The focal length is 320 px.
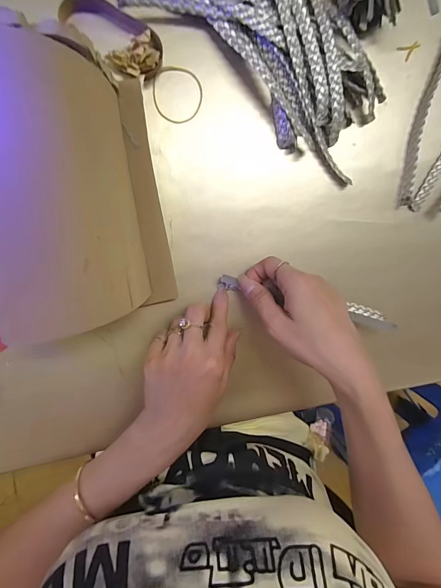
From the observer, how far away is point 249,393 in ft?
1.190

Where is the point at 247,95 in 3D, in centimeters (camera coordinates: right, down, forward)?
(2.7, -20.1, 30.8)

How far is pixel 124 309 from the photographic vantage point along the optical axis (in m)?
0.247

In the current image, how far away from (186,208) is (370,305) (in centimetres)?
22.9

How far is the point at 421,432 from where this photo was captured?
0.840 m

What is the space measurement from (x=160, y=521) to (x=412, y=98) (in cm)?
45.2

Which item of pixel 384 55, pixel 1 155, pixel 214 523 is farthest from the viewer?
pixel 384 55

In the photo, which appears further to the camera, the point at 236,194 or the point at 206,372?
the point at 236,194

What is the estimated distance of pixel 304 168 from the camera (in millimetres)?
333

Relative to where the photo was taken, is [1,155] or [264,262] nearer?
[1,155]

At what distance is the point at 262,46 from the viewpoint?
0.293 meters

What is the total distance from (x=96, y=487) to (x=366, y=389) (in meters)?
0.238

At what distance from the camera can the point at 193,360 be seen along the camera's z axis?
0.283 metres

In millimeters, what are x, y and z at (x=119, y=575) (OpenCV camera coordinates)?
(-58, 158, 197)

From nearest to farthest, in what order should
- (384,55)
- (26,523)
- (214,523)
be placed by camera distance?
1. (214,523)
2. (26,523)
3. (384,55)

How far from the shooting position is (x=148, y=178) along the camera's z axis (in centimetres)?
29.5

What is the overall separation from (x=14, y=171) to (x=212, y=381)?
8.72 inches

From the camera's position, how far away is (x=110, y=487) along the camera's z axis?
287 mm

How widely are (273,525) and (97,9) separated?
42.3cm

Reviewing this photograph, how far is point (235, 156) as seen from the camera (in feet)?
1.037

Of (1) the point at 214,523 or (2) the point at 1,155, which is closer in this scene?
(2) the point at 1,155

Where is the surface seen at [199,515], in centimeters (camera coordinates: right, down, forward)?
(-1.5, 14.7, 23.3)

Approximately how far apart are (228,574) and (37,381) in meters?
0.229
